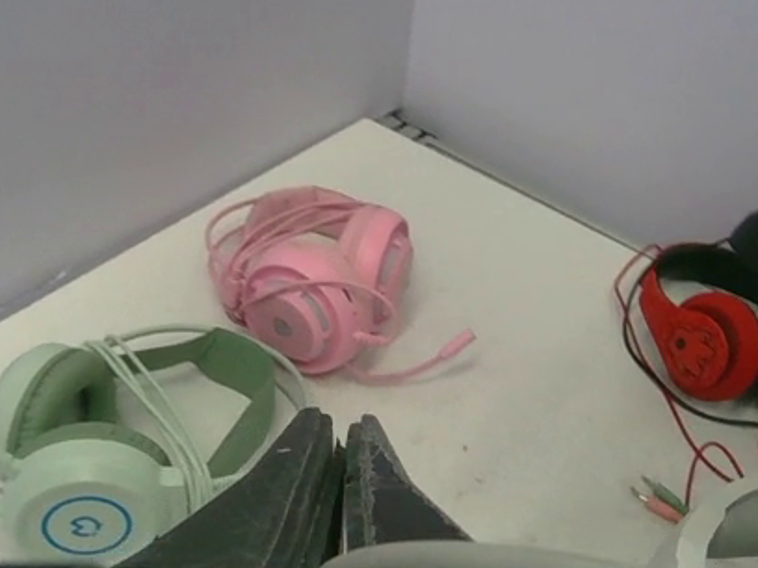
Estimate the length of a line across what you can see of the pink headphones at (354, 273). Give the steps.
Actual span: about 14.3 cm
Edge pixels: (253, 333), (410, 240)
Apparent span = sqrt((410 - 253)^2 + (333 - 240)^2) = 182 px
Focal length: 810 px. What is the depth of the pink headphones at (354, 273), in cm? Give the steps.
Depth = focal length * actual span / apparent span = 810 * 14.3 / 182 = 63.6 cm
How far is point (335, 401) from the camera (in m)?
0.634
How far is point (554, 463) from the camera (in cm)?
60.2
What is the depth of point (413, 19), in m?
0.905
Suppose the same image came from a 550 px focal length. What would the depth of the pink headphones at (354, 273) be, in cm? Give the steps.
Depth = focal length * actual span / apparent span = 550 * 14.3 / 182 = 43.2 cm
